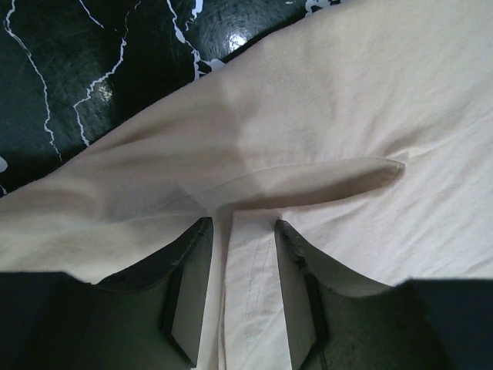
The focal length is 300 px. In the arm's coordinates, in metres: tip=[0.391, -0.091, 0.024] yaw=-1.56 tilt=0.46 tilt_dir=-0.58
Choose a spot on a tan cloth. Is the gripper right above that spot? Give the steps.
Tan cloth: at (347, 127)
Where the gripper would land: (241, 222)
Gap right in the picture ≈ 0.052 m
Gap up in the picture ≈ 0.045 m
Picture right, in the arm's axes = (cos(yaw), sin(yaw)) = (cos(-1.56), sin(-1.56)) = (0.011, -1.000)
Picture up, in the arm's axes = (-sin(yaw), cos(yaw)) = (1.000, 0.011)
Move = gap right · picture right + gap up · picture up = 0.052 · (0.011, -1.000) + 0.045 · (1.000, 0.011) = (0.046, -0.052) m
Target = tip + move = (0.391, -0.091) + (0.046, -0.052) = (0.437, -0.143) m
Distance to move = √(0.046² + (-0.052)²) = 0.069 m
Lined up (within 0.02 m)? 0.069 ≥ 0.02, so no
